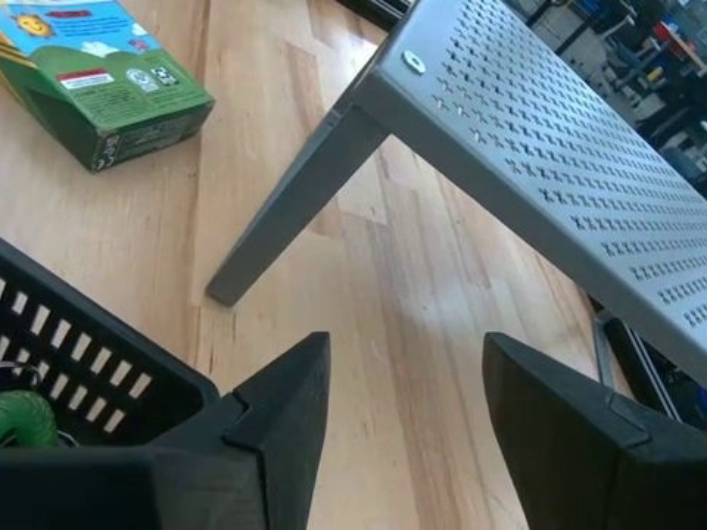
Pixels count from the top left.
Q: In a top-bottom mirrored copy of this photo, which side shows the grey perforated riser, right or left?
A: right
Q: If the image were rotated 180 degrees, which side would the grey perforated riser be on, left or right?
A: left
